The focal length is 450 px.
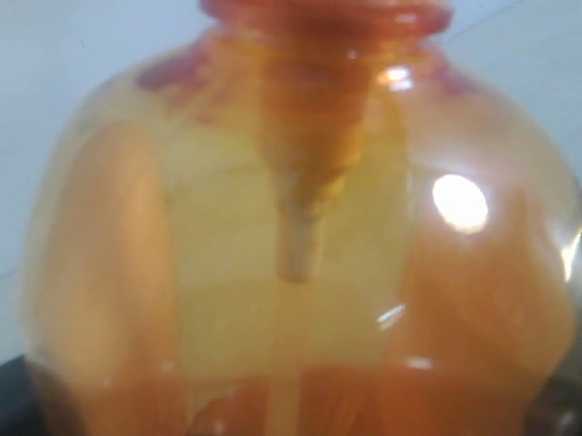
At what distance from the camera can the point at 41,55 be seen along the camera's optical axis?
0.419 meters

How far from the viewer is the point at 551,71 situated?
0.387m

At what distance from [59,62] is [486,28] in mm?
438

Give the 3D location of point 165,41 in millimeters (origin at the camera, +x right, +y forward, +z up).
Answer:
(-119, 433, 150)

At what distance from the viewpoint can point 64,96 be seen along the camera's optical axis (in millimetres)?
443

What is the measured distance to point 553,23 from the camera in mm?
445

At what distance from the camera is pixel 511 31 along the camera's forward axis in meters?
0.467

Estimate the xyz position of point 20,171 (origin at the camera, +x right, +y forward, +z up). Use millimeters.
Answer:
(-285, 479, 28)

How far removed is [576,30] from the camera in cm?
41.7

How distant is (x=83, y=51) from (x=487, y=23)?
0.422 m

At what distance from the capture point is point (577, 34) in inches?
16.25

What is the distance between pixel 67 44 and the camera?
1.371ft

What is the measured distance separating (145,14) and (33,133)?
0.559 feet

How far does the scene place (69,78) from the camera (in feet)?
1.427

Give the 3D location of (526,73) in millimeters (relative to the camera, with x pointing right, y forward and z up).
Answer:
(210, 401, 111)
